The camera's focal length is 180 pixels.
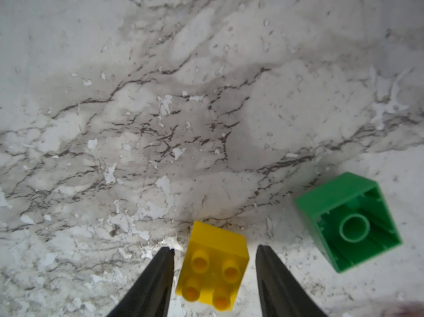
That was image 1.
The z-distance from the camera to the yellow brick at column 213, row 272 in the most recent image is 91 mm.
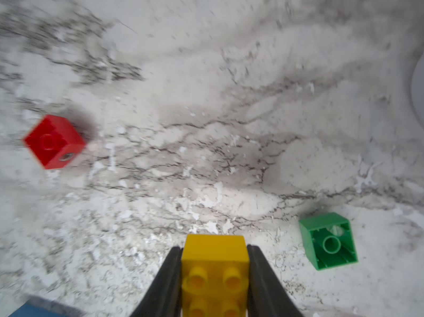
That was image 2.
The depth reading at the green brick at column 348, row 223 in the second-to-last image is 89 mm.
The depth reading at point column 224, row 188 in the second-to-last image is 104 mm.
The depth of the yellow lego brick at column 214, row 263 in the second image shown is 78 mm.
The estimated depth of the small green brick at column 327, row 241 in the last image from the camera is 147 mm.
